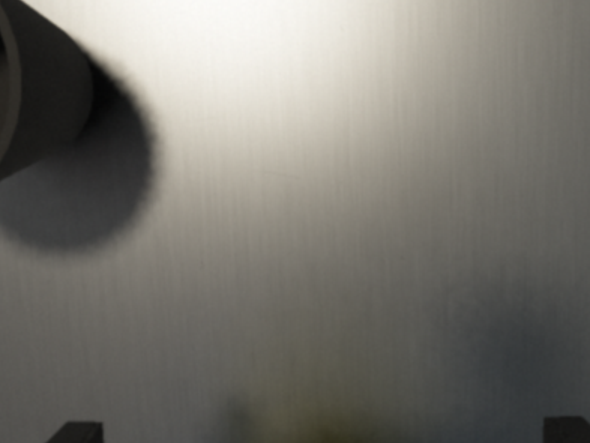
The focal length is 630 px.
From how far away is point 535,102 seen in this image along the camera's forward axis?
22.3cm

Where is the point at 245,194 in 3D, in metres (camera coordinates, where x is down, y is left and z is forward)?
(-0.010, 0.019, 0.236)

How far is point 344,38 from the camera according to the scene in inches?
8.81

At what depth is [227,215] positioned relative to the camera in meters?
0.238

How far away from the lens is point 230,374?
0.249 m

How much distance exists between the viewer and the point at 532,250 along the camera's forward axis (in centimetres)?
23.2

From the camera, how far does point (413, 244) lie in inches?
9.24

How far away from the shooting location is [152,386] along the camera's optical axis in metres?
0.252

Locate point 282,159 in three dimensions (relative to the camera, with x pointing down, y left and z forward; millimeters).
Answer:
(-23, 5, 233)

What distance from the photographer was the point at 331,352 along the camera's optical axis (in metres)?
0.244

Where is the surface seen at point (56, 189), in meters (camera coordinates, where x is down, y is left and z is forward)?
(-0.012, 0.092, 0.242)

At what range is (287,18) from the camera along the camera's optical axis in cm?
22.4
